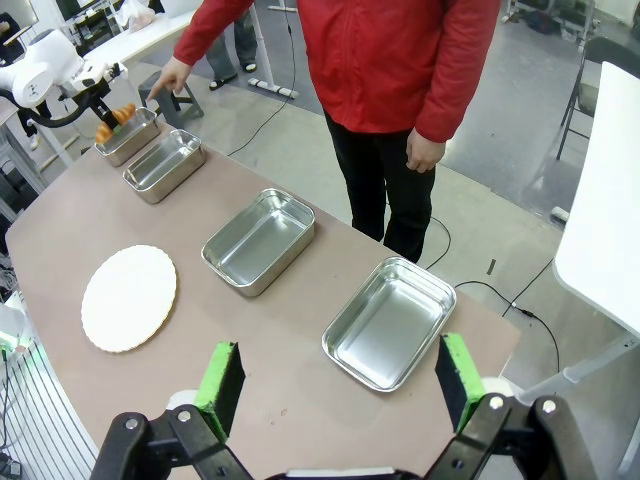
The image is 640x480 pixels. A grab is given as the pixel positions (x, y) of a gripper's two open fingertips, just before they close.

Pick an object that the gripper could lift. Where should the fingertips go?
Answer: [[344, 296], [371, 314]]

